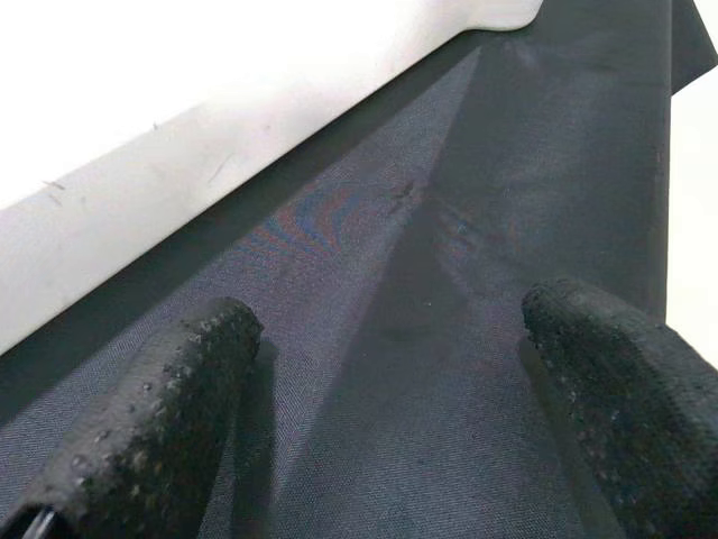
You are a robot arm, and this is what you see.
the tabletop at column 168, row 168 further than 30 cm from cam No.
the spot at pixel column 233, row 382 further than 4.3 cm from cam Yes.
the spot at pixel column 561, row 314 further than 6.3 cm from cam Yes.
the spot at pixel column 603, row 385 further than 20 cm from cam No.
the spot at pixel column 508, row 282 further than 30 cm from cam No.
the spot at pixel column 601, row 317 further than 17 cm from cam No.
